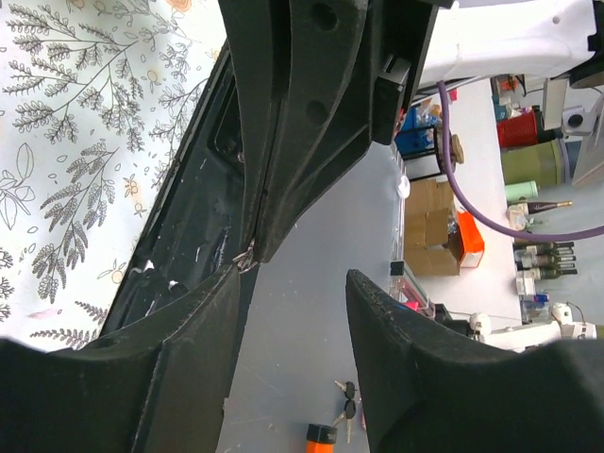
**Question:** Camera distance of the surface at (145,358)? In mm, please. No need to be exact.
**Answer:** About 60 mm from the camera.

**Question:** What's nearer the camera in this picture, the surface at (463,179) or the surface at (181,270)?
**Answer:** The surface at (181,270) is nearer.

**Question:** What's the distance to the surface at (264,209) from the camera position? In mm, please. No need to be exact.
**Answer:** The depth is 159 mm.

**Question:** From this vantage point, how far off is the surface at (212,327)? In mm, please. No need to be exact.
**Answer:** The surface at (212,327) sits about 102 mm away.

